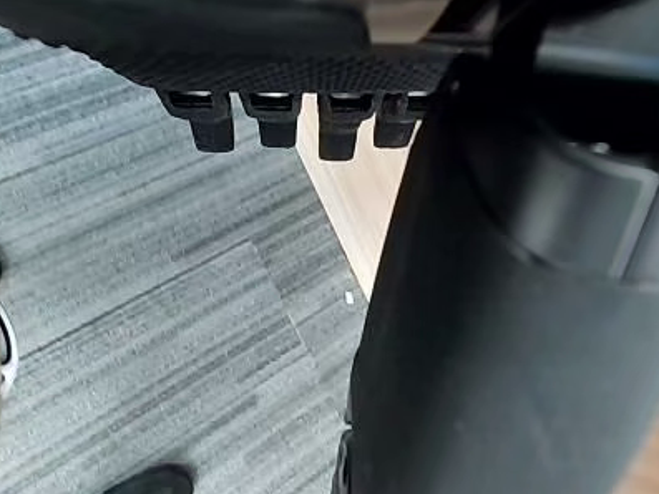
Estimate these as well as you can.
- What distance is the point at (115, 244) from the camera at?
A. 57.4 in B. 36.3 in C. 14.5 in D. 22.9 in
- D
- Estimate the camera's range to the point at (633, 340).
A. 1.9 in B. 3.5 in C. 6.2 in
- A
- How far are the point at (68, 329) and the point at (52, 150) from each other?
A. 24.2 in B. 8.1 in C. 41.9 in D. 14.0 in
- B
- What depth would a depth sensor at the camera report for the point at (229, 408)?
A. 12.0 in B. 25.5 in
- B
